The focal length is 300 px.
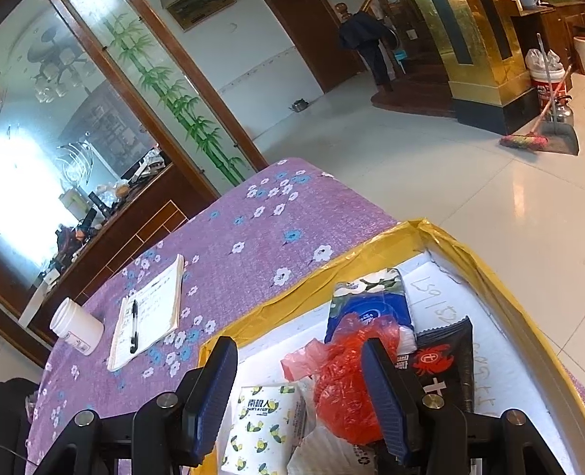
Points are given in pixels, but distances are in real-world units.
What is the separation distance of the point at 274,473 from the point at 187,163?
44.59 inches

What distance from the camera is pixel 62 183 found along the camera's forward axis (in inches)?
41.33

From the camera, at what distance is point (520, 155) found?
1263 mm

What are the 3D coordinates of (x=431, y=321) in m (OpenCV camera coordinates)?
(0.098, 0.057, 0.186)

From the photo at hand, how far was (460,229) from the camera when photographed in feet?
3.896

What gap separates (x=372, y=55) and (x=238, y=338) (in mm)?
3014

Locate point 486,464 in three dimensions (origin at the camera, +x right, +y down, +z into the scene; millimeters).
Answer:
(55, 62, 50)

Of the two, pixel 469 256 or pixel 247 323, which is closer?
pixel 469 256

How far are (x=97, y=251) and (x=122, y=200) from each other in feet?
0.794

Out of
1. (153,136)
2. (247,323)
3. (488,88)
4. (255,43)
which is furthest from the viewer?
(255,43)

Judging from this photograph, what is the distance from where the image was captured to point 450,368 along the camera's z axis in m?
0.126

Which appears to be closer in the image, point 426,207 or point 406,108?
point 426,207

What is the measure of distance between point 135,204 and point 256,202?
2.587 ft

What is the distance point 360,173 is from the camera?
6.506ft

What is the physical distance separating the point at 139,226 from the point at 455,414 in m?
1.241

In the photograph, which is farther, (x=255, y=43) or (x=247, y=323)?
(x=255, y=43)

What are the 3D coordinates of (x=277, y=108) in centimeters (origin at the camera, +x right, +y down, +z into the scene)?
(-23.6, -200.4, 424.8)

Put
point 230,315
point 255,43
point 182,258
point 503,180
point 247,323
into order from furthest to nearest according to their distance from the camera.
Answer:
1. point 255,43
2. point 503,180
3. point 182,258
4. point 230,315
5. point 247,323

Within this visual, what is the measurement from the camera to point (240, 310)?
0.329 metres

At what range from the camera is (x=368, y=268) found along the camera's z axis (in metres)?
0.227

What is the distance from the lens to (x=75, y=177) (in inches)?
41.90

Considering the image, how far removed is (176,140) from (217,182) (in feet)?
0.913

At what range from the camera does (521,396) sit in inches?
4.36
